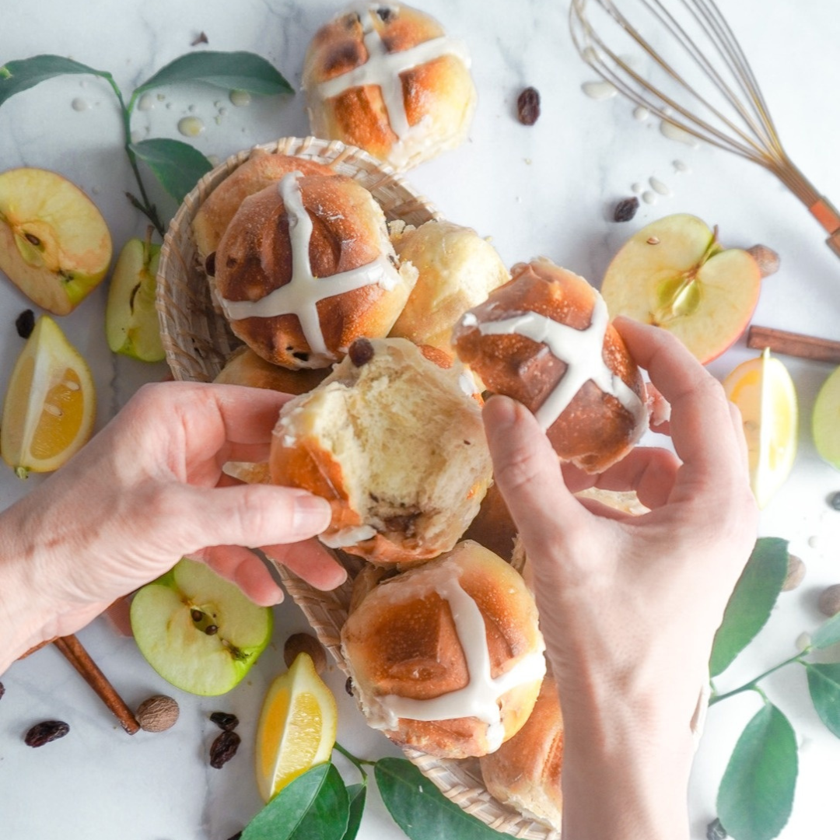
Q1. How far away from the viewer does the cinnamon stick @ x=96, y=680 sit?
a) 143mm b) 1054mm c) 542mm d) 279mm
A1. c

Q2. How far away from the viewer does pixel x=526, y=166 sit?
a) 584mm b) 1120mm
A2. a

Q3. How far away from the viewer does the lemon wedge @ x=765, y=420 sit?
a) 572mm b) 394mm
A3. a

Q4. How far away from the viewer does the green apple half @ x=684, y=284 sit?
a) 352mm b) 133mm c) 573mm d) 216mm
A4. c

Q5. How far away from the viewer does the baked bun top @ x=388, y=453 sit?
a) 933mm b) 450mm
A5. b

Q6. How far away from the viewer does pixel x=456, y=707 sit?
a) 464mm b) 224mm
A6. a

